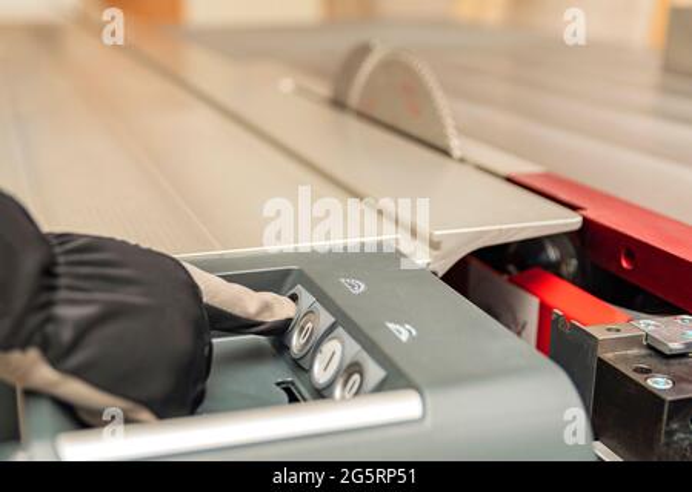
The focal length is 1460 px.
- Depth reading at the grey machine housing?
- 0.764 metres
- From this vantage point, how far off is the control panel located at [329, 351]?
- 0.837 metres
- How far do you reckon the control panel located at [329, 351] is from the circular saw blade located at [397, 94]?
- 0.565 metres
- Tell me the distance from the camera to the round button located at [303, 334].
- 0.873 metres
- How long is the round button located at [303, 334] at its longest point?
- 0.030 metres
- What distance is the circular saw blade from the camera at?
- 1.361 metres
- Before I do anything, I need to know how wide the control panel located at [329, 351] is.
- 0.034 metres
